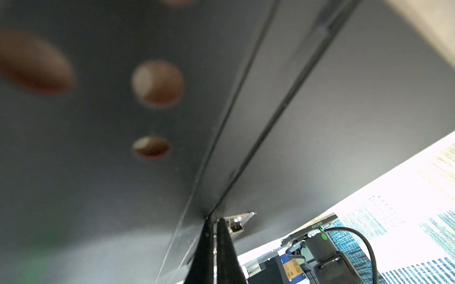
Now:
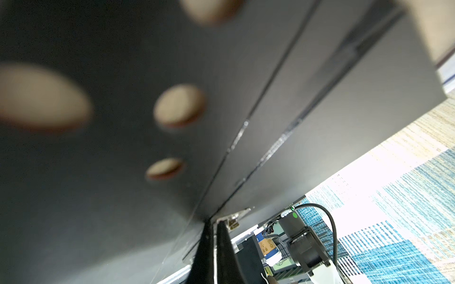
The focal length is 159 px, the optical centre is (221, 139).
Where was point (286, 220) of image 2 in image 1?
[314, 241]
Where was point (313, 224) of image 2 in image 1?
[349, 252]
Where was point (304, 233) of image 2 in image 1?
[335, 259]
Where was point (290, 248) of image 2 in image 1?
[318, 274]
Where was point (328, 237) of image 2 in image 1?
[368, 270]
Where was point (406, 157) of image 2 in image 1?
out of view
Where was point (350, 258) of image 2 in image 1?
out of view
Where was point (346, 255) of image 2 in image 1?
out of view
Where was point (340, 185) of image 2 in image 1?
[380, 209]
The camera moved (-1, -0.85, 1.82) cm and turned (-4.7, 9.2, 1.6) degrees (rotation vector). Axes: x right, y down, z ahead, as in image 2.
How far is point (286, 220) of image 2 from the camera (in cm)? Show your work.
Match in image 1: (314, 241)
Lens distortion: small, but non-square pixels can throw off triangulation
Depth by eye ~ 46.3 cm
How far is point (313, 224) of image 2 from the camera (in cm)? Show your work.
Match in image 1: (349, 252)
Lens distortion: small, but non-square pixels can throw off triangulation
Depth by eye ~ 72.4 cm
